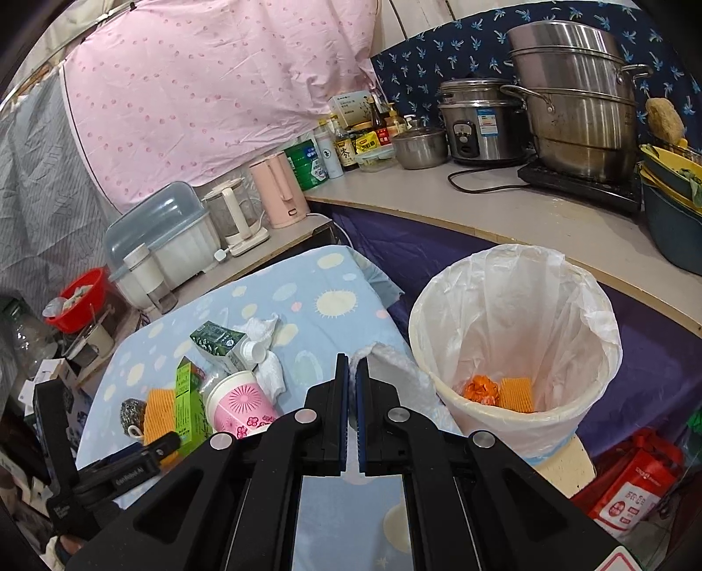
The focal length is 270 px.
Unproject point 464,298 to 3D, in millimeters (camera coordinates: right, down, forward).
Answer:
(159, 5, 364)

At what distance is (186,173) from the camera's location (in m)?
0.78

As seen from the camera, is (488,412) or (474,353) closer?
(488,412)

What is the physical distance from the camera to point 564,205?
1.219ft

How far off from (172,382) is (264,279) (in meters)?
0.27

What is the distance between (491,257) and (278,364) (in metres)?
0.32

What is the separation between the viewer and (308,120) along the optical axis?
985 millimetres

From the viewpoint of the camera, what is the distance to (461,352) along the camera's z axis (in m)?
0.40

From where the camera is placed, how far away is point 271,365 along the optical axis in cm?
31.7

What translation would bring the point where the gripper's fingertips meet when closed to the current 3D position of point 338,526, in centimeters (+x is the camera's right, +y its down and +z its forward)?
(-1.3, 15.6, 3.7)

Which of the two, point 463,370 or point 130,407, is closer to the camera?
point 130,407

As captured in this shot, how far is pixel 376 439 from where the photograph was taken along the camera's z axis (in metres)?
0.07

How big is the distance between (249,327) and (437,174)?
62.4cm

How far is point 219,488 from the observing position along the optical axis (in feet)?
0.16

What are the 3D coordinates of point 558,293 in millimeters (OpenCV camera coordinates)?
(277, -3, 291)

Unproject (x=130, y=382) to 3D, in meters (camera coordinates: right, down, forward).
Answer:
(-0.446, 0.176, 0.390)

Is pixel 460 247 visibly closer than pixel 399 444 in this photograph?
No

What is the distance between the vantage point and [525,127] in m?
0.54

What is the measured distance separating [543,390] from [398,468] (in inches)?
16.57

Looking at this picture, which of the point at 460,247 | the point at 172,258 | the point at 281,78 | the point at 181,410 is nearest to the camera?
the point at 181,410

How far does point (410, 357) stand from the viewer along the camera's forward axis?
11.76 inches

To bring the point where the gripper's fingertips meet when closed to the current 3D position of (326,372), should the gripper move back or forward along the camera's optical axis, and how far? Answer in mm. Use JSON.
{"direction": "forward", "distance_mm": 181}

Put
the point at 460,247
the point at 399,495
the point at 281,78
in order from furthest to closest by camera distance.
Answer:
the point at 281,78 → the point at 460,247 → the point at 399,495

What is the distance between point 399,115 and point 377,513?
4.013ft

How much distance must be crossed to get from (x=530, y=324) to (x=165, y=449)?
0.49 metres

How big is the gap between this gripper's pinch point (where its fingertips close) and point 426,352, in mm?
167

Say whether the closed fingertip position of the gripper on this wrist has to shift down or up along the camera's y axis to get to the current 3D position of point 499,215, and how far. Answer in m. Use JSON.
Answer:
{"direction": "up", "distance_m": 0.174}
